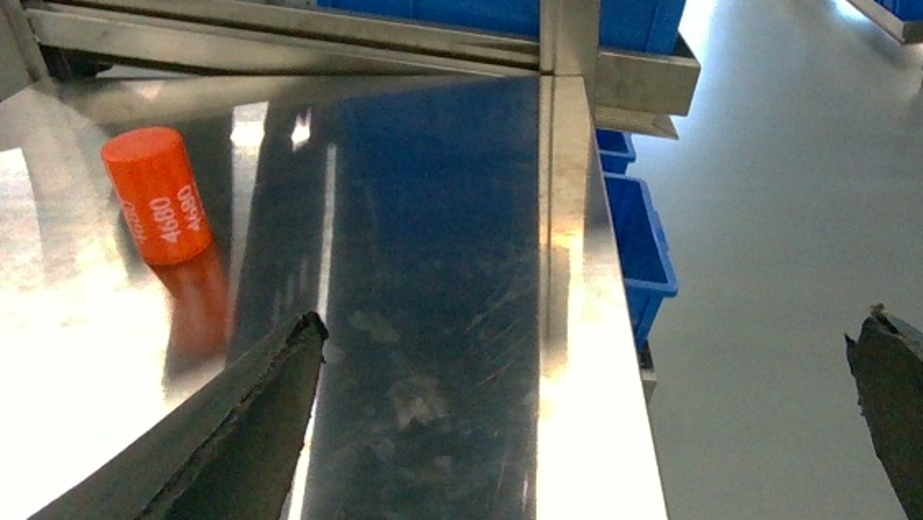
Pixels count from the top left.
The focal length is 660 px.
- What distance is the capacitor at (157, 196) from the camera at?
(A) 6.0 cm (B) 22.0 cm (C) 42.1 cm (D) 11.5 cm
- C
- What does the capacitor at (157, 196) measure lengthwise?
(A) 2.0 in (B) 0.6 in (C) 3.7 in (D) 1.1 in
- C
